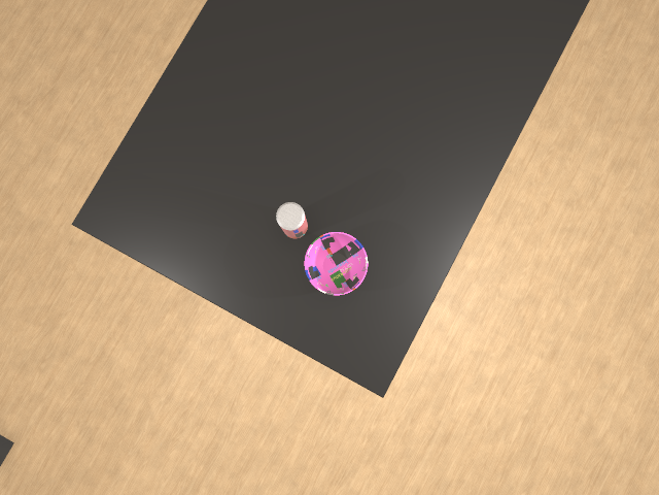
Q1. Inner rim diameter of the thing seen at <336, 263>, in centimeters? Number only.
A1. 12.0

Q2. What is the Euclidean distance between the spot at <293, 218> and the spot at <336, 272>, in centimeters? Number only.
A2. 17.9

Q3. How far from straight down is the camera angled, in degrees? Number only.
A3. 6

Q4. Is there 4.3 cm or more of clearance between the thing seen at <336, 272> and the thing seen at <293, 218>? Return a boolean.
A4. false

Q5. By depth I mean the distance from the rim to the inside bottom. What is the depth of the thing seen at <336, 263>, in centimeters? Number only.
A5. 6.4

